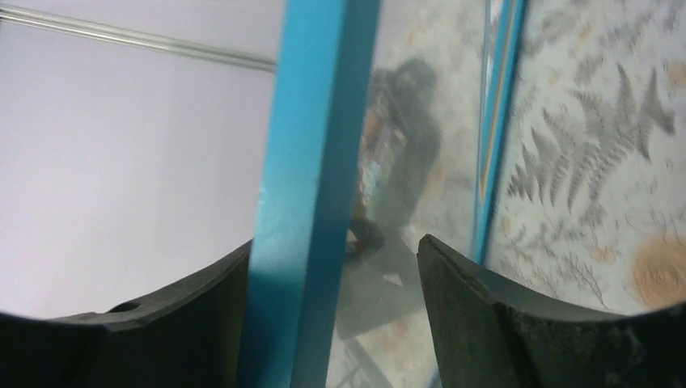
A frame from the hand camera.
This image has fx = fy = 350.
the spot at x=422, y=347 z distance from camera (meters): 0.493
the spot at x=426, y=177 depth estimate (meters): 0.551
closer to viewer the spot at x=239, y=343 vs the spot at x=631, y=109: spot at x=239, y=343
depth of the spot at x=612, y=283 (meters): 0.234
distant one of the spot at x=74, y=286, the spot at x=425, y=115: spot at x=74, y=286
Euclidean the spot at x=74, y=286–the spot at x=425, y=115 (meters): 0.902
